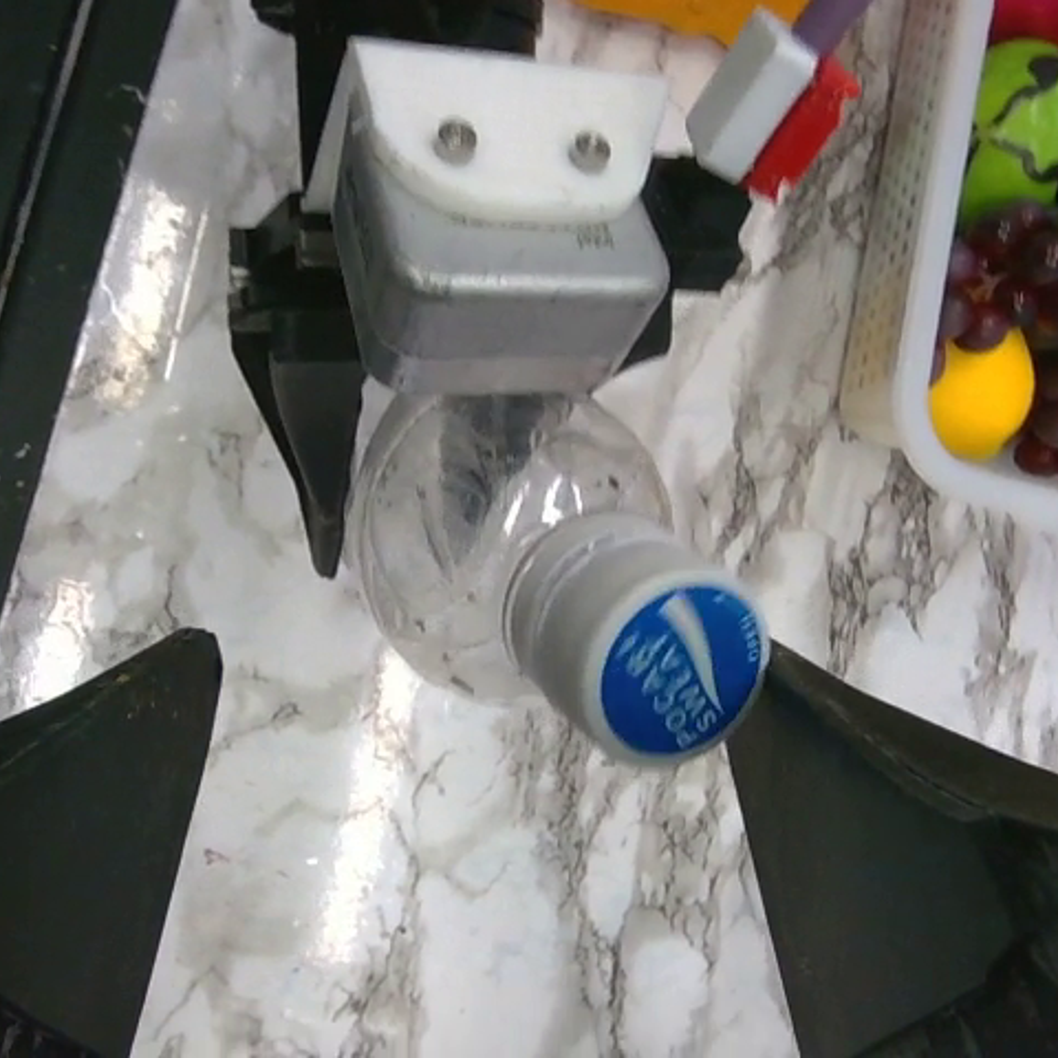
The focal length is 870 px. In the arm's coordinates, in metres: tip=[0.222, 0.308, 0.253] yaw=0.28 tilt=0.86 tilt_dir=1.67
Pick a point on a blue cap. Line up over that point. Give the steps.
Blue cap: at (673, 668)
Going straight down, the gripper lands at: (462, 647)
Offset right in the picture: about 0.020 m
Offset up in the picture: about 0.002 m
Picture right, in the arm's axes = (cos(yaw), sin(yaw)) = (cos(0.28), sin(0.28)) = (0.961, 0.276)
Picture up, in the arm's axes = (-sin(yaw), cos(yaw)) = (-0.276, 0.961)
Move = offset right * picture right + offset up * picture up = 0.020 * (0.961, 0.276) + 0.002 * (-0.276, 0.961) = (0.019, 0.007) m
New position = tip + move = (0.222, 0.308) + (0.019, 0.007) = (0.241, 0.315) m
Distance to move = sqrt(0.019^2 + 0.007^2) = 0.02025 m
Lined up already (within 0.02 m)? 0.02025 >= 0.02, so no
